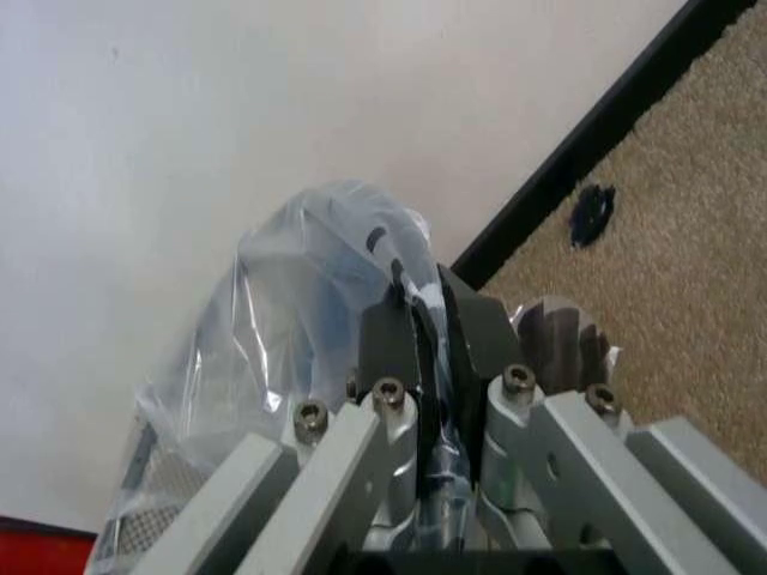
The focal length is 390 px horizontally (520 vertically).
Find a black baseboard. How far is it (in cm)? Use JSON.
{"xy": [696, 26], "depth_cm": 37.3}
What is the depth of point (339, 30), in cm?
34.4
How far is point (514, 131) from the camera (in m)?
0.417
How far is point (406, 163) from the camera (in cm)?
42.0
